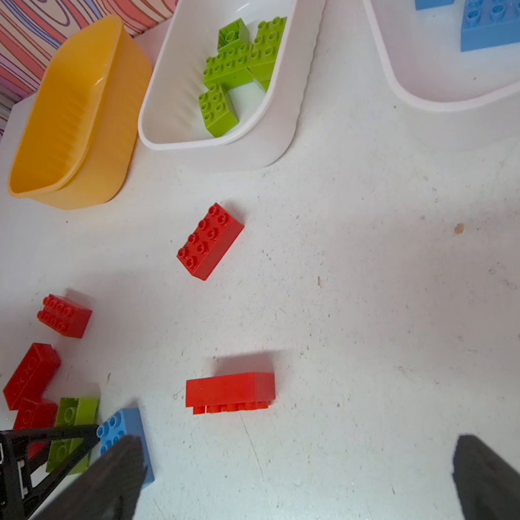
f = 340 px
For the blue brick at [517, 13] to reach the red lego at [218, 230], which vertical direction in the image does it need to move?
down
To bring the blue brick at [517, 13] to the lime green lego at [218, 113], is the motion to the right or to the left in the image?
left
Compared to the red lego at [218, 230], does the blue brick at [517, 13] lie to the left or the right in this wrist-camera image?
right
